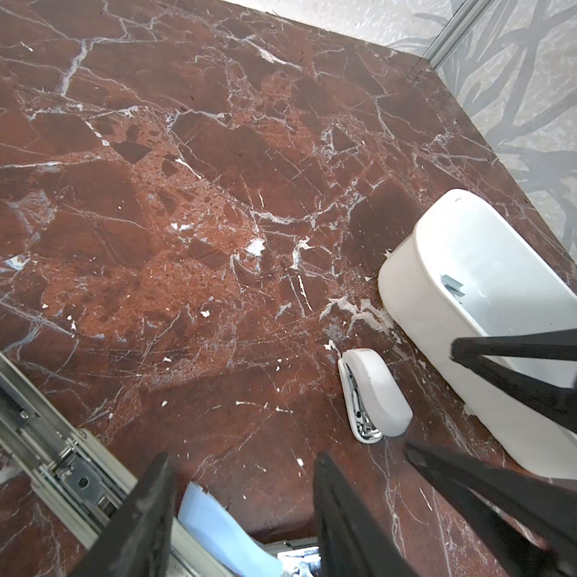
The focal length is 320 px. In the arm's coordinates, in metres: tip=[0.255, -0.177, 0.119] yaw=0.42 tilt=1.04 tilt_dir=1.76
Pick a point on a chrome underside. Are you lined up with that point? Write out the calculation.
Chrome underside: pixel (362, 415)
Going straight down, the gripper lands at: (167, 483)
Gap right in the picture ≈ 0.137 m
Gap up in the picture ≈ 0.040 m
Picture right, in the arm's axes = (cos(yaw), sin(yaw)) = (cos(0.42), sin(0.42)) = (0.913, 0.408)
Picture up, in the arm's axes = (-sin(yaw), cos(yaw)) = (-0.408, 0.913)
Move = gap right × picture right + gap up × picture up = 0.137 × (0.913, 0.408) + 0.040 × (-0.408, 0.913) = (0.109, 0.092) m
Target = tip + move = (0.255, -0.177) + (0.109, 0.092) = (0.364, -0.085) m
Distance to move = √(0.109² + 0.092²) = 0.143 m
Lined up (within 0.02 m)? 0.143 ≥ 0.02, so no
